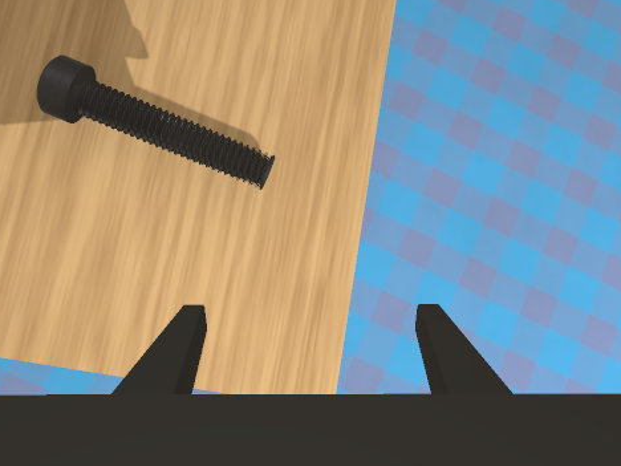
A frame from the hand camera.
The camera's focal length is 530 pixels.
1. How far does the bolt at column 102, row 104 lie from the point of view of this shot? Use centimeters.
around 26.6 cm
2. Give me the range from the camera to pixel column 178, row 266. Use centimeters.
around 28.1 cm
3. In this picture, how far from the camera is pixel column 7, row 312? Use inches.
around 10.4 in
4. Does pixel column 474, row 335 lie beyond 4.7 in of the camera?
yes
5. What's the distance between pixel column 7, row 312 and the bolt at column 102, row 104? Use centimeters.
around 11.4 cm
